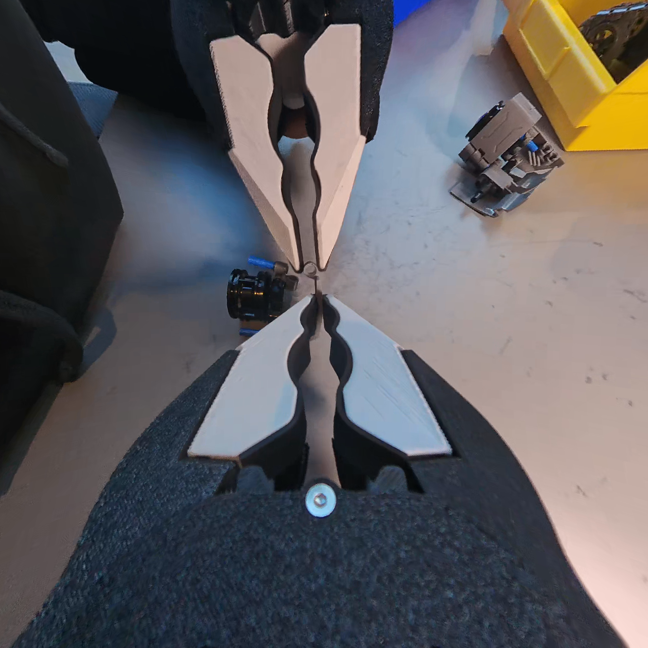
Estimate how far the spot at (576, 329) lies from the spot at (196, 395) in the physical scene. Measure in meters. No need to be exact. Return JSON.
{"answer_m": 0.24}
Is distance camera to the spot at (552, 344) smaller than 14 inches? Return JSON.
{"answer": true}
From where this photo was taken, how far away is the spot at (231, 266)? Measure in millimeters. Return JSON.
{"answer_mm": 191}
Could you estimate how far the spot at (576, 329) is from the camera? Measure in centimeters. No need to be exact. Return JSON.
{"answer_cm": 19}
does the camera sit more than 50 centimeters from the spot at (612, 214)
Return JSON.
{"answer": false}
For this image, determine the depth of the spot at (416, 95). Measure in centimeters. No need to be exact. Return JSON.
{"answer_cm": 26}
